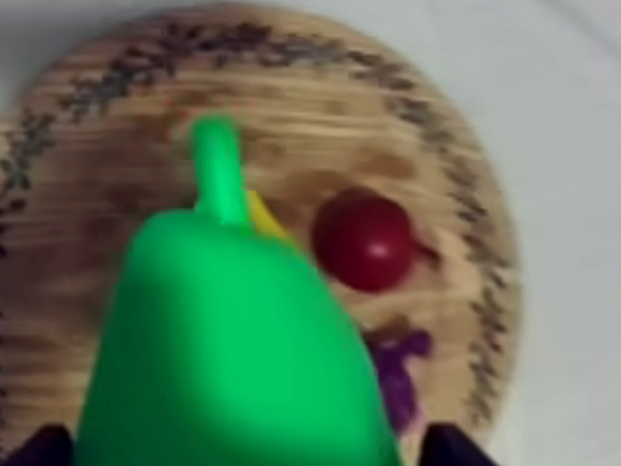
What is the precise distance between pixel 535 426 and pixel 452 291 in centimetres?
10.9

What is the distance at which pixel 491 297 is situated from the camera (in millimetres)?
405

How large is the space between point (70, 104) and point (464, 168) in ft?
0.679

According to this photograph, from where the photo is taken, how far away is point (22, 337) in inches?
12.76

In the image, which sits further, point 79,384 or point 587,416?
point 587,416

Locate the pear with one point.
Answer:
(235, 436)

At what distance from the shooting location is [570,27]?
1.423 ft

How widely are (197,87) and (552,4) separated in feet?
0.749

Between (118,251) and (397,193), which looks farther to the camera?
(397,193)

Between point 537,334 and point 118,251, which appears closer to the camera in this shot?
point 118,251

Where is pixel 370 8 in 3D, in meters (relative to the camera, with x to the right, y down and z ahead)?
(0.032, -0.120, 0.386)

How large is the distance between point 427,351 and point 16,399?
0.201 metres

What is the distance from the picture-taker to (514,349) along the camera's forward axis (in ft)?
1.342

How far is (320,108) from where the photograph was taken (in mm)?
374

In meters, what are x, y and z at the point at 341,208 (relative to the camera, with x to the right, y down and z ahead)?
(0.015, -0.011, 0.356)

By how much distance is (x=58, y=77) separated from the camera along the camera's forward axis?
12.83 inches

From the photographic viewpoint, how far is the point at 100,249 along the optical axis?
1.117 feet

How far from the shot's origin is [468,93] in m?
0.408

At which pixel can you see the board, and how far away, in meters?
[64,164], 0.331 meters
